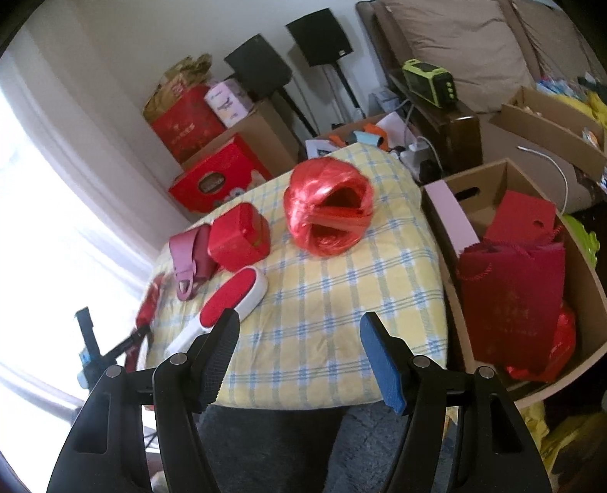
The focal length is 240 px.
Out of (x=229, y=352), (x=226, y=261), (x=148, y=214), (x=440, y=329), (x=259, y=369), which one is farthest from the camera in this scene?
(x=148, y=214)

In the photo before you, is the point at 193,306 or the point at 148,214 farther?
the point at 148,214

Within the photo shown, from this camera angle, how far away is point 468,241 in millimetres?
271

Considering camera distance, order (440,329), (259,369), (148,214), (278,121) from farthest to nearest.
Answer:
(278,121)
(148,214)
(259,369)
(440,329)

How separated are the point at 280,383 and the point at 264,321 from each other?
0.258 ft

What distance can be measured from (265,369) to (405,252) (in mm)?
186

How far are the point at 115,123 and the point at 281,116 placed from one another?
0.69m

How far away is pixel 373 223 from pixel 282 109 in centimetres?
87.9

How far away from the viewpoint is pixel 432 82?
34.1 centimetres

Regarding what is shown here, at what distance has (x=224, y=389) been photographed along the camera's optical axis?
0.22m

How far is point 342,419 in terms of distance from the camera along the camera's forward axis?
22.0 cm

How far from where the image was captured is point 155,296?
0.41 meters

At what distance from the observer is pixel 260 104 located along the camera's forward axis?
2.396ft

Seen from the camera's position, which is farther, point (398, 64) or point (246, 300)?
point (398, 64)

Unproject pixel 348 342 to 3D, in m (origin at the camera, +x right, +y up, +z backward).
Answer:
(0.040, -0.086, -0.198)

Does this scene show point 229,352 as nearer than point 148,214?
Yes

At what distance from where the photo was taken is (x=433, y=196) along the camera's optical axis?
1.162 ft

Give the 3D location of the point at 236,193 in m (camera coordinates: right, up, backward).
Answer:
(-0.232, 0.187, -0.792)

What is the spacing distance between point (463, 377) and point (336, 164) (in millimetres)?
208

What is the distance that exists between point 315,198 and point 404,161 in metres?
0.52

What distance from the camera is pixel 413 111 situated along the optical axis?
609 mm

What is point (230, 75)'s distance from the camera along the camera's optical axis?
0.83 m

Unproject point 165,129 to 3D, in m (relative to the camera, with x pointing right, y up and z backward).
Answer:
(-0.492, 0.425, -0.673)
